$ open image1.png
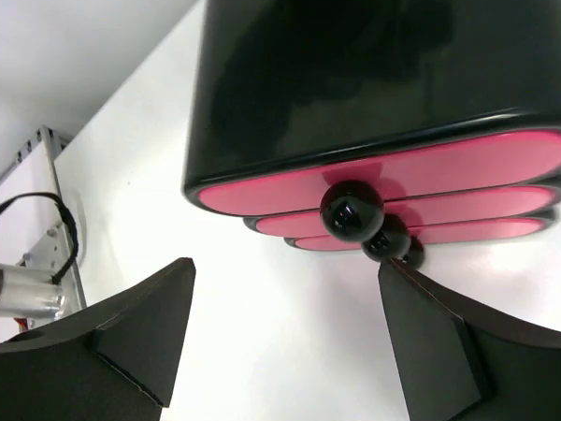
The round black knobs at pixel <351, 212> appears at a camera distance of 0.17 meters.
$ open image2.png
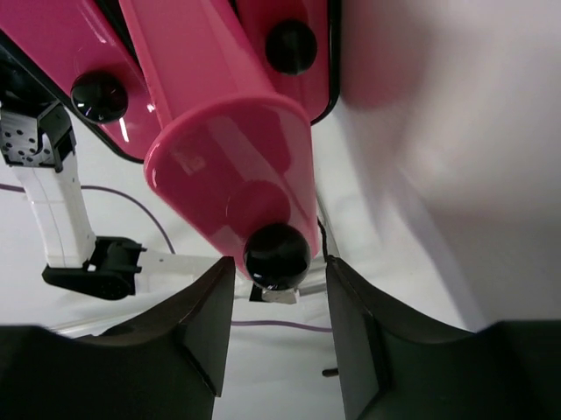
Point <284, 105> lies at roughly 0.09 meters from the camera.
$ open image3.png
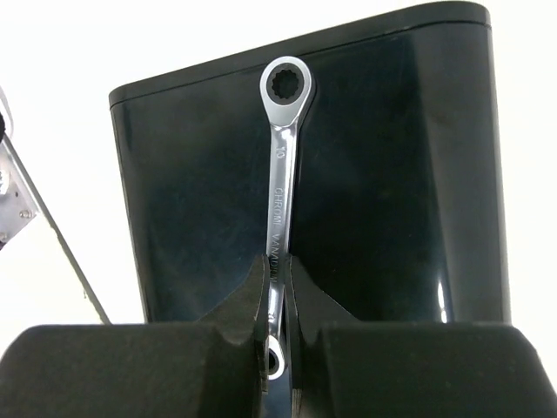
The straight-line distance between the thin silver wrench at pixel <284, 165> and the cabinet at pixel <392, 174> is 0.04 meters.
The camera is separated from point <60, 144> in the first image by 0.68 meters.
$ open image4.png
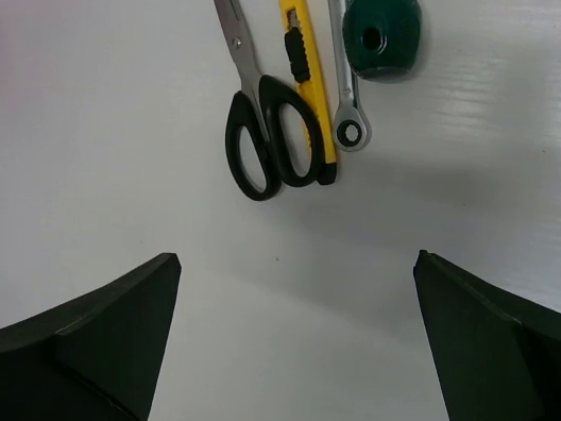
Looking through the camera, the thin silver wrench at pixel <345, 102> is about 0.21 meters away.
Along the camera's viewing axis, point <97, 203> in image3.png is 0.42 meters out.
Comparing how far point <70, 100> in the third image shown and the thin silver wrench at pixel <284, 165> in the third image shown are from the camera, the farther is point <70, 100> in the third image shown.
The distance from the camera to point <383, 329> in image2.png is 0.07 meters.
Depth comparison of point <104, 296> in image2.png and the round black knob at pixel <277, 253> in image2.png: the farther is point <104, 296> in image2.png.
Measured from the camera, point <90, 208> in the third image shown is 0.42 meters away.
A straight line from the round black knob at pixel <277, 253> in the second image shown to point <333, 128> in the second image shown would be 0.21 meters long.
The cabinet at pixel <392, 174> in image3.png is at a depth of 0.13 meters.
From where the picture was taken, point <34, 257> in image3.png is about 0.45 meters away.
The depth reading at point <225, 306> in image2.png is 0.12 meters.
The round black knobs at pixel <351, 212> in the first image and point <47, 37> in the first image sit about 0.64 meters from each other.
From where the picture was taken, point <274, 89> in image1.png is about 0.18 meters away.
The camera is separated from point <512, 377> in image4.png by 0.08 meters.
